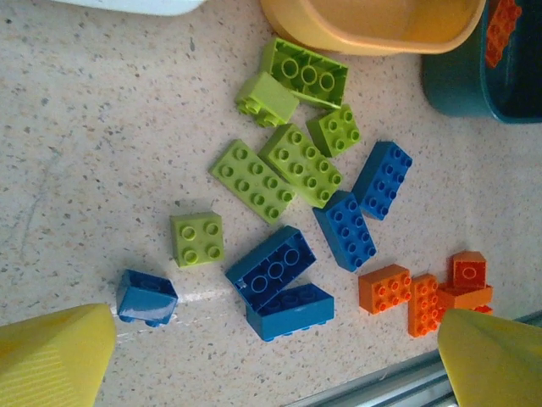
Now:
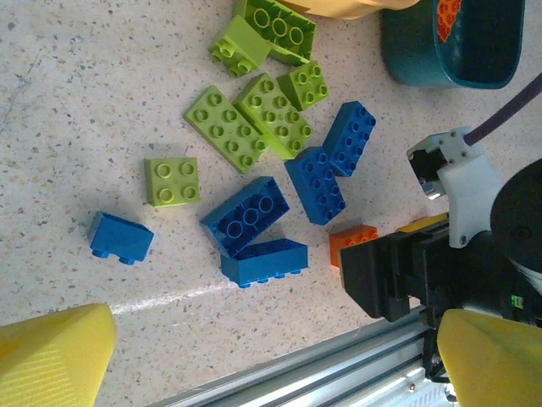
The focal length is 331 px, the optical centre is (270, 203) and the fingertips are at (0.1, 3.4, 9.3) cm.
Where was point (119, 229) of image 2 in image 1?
[145, 297]
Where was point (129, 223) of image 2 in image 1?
[154, 285]
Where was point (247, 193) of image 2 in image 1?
[273, 247]
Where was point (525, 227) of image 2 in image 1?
out of view
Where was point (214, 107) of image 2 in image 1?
[240, 161]
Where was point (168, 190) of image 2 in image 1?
[192, 252]
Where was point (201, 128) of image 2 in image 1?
[226, 183]
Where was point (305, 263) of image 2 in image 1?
[331, 314]
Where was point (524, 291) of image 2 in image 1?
out of view
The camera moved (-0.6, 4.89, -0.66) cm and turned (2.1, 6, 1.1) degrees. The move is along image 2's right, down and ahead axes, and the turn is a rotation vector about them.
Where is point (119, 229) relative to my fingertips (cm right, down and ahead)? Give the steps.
In image 1: (145, 297)
Lens distortion: small
Without the rotation = (145, 297) rotated by (-2.1, -6, -1.1) degrees = (104, 318)
Disparity in y = 318 - 229 = 89 px
Pixels from centre = 318 - 203 = 115 px
Depth = (focal length * move down - pixels from centre * move ahead) / disparity = (331 * 4.89 - 115 * (-0.66)) / 89 = (1618.59 - (-75.9)) / 89 = 1694.49 / 89 = 19.0 cm
Right of the camera = (x - centre x) * depth / focal length = (119 - 270) * 19.0 / 331 = -8.7 cm
Down from the camera = (y - centre y) * depth / focal length = (229 - 203) * 19.0 / 331 = 1.5 cm
From the fingertips = (right, down, depth) - fingertips = (-8.7, 1.5, 19.0) - (0.1, 3.4, 9.3) = (-8.8, -1.9, 9.7) cm
Would the fingertips close on that exact spot? no
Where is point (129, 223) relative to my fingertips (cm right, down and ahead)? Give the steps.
In image 1: (154, 285)
Lens distortion: small
Without the rotation = (154, 285) rotated by (-2.1, -6, -1.1) degrees = (114, 305)
Disparity in y = 305 - 223 = 82 px
Pixels from centre = 305 - 203 = 102 px
Depth = (focal length * move down - pixels from centre * move ahead) / disparity = (331 * 4.89 - 102 * (-0.66)) / 82 = (1618.59 - (-67.32)) / 82 = 1685.91 / 82 = 20.6 cm
Right of the camera = (x - centre x) * depth / focal length = (129 - 270) * 20.6 / 331 = -8.8 cm
Down from the camera = (y - centre y) * depth / focal length = (223 - 203) * 20.6 / 331 = 1.2 cm
From the fingertips = (right, down, depth) - fingertips = (-8.8, 1.2, 20.6) - (0.1, 3.4, 9.3) = (-8.9, -2.2, 11.3) cm
Would the fingertips close on that exact spot? no
